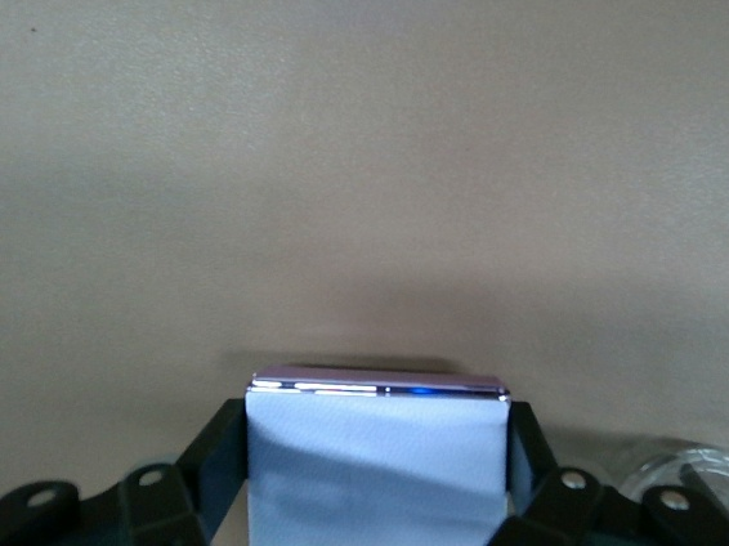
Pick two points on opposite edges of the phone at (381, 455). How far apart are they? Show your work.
Actual size ≈ 7.3 cm
Opposite edges: (249, 455), (505, 455)
Size in the image = 505 - 249 = 256 px
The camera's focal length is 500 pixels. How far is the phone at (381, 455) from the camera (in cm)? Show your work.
Depth = focal length × actual size / size in the image = 500 × 7.3 / 256 = 14.3 cm
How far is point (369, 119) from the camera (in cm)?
16.0
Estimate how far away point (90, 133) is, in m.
0.16
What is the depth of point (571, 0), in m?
0.16
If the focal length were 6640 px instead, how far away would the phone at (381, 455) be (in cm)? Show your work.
Depth = focal length × actual size / size in the image = 6640 × 7.3 / 256 = 189.3 cm
